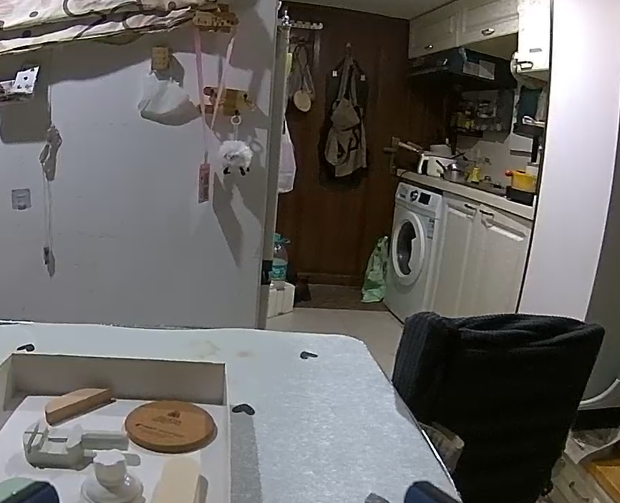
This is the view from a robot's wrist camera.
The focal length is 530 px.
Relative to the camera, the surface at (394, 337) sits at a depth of 117.9in.
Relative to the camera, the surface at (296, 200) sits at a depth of 139.4in.
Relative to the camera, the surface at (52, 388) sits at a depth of 22.9in.
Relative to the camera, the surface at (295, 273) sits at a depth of 142.2in.
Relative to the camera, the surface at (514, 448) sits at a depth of 31.8in.
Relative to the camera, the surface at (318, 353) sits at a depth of 31.6in.
